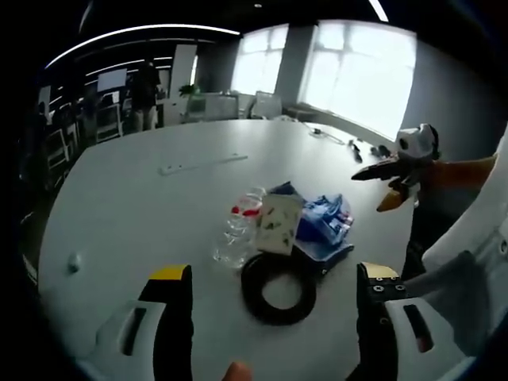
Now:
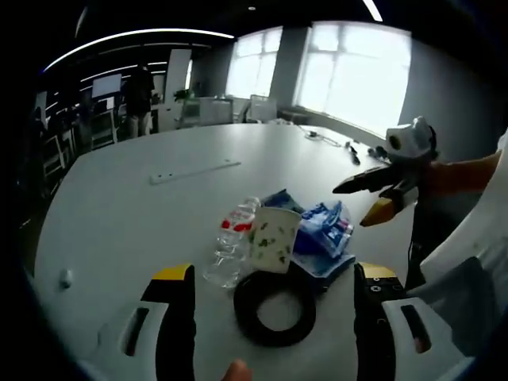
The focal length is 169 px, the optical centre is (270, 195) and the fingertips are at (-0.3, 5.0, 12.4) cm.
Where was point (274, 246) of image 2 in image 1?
[279, 229]
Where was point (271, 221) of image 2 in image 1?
[277, 207]
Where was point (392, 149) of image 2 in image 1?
[401, 149]
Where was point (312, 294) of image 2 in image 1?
[312, 277]
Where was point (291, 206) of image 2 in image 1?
[295, 197]
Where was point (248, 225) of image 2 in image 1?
[255, 212]
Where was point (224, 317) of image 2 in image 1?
[232, 295]
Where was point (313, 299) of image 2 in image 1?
[313, 282]
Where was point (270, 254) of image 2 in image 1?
[275, 236]
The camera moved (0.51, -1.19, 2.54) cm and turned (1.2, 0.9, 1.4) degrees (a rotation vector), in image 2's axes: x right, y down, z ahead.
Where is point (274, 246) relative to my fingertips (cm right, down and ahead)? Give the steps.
In image 1: (279, 229)
Lens distortion: small
Corrected for the turn = (279, 229) rotated by (-1.2, -0.9, -1.4) degrees = (277, 232)
Disparity in y = 232 - 246 = -14 px
Pixels from centre = 232 - 195 = 37 px
Depth = (focal length × move down - pixels from centre × move ahead) / disparity = (169 × (-1.19) - 37 × 2.54) / (-14) = (-201.11 - 93.98) / (-14) = -295.09 / (-14) = 21.1 cm
Right of the camera = (x - centre x) × depth / focal length = (274 - 270) × 21.1 / 169 = 0.5 cm
Down from the camera = (y - centre y) × depth / focal length = (246 - 195) × 21.1 / 169 = 6.4 cm
From the fingertips = (right, down, depth) - fingertips = (0.5, 6.4, 21.1) - (-0.3, 5.0, 12.4) = (0.8, 1.4, 8.7) cm
Would closing now pinch that exact spot? no
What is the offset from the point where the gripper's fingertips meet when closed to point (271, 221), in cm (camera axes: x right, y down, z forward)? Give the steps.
In image 1: (277, 207)
Lens distortion: small
Corrected for the turn = (277, 207) rotated by (-1.2, -0.9, -1.4) degrees = (275, 210)
Disparity in y = 210 - 221 = -11 px
Pixels from centre = 210 - 195 = 15 px
Depth = (focal length × move down - pixels from centre × move ahead) / disparity = (169 × (-1.19) - 15 × 2.54) / (-11) = (-201.11 - 38.1) / (-11) = -239.21 / (-11) = 21.7 cm
Right of the camera = (x - centre x) × depth / focal length = (271 - 270) × 21.7 / 169 = 0.1 cm
Down from the camera = (y - centre y) × depth / focal length = (221 - 195) × 21.7 / 169 = 3.3 cm
From the fingertips = (right, down, depth) - fingertips = (0.1, 3.3, 21.7) - (-0.3, 5.0, 12.4) = (0.4, -1.7, 9.3) cm
Would closing now pinch that exact spot? no
